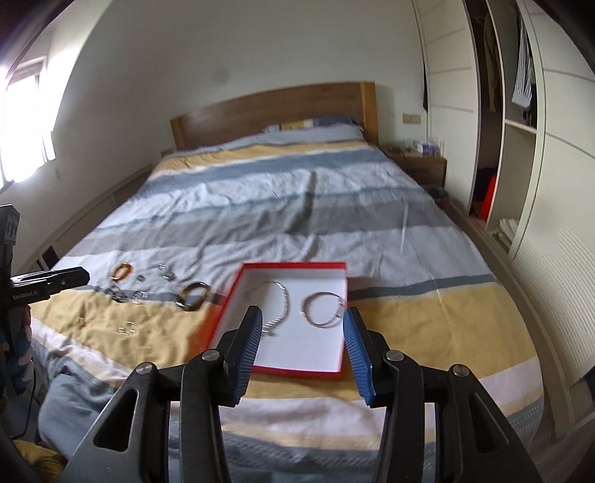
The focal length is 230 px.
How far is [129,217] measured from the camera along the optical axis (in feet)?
3.03

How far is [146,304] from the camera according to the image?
1.409 ft

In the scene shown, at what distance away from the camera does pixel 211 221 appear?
69.8cm

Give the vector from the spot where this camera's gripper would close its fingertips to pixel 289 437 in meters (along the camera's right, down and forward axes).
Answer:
(-0.018, 0.184, 0.080)

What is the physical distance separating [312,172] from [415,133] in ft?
4.55

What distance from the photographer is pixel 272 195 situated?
0.79m

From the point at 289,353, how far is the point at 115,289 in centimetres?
52.3

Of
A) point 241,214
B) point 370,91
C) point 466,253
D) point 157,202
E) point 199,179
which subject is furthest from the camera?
point 370,91

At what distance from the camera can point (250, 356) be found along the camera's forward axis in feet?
0.27

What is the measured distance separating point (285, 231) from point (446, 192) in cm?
144.9

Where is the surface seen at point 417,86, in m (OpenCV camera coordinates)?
(0.979, -1.433, 1.395)

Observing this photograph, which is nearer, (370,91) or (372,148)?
(372,148)

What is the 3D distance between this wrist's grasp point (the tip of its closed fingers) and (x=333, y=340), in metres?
0.23

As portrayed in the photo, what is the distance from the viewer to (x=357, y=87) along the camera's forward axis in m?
1.45

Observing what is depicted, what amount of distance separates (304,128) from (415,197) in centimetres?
125.1

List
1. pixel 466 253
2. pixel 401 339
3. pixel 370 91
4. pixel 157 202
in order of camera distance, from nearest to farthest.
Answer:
pixel 401 339
pixel 466 253
pixel 157 202
pixel 370 91

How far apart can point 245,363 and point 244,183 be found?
3.247ft

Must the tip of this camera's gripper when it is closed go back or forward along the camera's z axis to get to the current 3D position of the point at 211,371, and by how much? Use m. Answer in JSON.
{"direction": "back", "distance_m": 0.064}

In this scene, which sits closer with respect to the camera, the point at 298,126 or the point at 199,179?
the point at 199,179

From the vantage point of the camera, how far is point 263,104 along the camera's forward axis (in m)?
1.59

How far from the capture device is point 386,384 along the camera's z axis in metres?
0.07

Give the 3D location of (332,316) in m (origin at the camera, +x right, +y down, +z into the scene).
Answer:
(0.048, 0.103, 0.360)

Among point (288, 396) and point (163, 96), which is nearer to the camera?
point (288, 396)

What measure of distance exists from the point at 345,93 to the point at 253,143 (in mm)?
850

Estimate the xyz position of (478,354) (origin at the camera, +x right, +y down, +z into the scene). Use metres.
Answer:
(0.260, 0.150, 0.240)

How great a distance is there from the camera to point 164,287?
1.542ft

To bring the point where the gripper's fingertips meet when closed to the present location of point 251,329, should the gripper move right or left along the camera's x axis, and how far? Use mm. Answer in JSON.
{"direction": "left", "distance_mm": 23}
